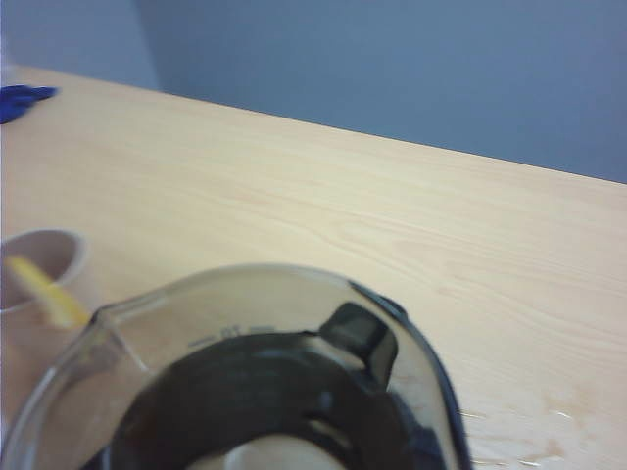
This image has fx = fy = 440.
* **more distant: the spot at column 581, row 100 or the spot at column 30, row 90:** spot at column 581, row 100
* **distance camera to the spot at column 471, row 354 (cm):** 32.0
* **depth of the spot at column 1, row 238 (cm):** 45.7
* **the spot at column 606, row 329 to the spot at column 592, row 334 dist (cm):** 1.3
